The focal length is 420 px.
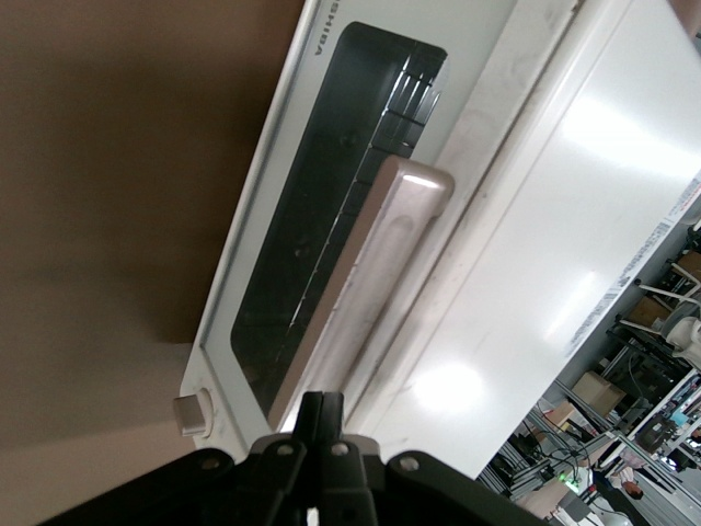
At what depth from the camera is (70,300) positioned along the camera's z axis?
29.9cm

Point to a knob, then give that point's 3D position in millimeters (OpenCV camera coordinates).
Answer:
(192,412), at (-123, 112, 315)

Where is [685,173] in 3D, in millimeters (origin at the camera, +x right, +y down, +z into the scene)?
(179, -49, 227)

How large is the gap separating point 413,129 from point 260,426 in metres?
0.190

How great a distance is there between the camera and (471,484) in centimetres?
9.3

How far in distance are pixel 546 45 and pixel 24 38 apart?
245mm

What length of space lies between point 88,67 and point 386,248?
0.204 m

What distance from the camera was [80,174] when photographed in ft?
0.848

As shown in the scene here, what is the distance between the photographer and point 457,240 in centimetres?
15.4

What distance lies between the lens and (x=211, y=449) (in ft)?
0.354

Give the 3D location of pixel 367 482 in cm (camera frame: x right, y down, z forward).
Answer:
(0.3, 5.0, 9.7)

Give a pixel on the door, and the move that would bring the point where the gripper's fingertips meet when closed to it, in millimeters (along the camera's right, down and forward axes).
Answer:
(275, 235), offset (-40, -71, 108)

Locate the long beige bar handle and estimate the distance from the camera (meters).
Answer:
(367, 279), 0.162 meters

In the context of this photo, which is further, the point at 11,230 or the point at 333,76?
the point at 11,230

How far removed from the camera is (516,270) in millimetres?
181

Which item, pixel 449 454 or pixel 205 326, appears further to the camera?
pixel 205 326

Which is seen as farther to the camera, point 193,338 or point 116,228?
point 193,338

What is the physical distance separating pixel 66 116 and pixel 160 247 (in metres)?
0.106

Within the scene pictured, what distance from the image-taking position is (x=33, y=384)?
1.047 ft

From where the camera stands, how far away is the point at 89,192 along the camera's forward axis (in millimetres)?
267
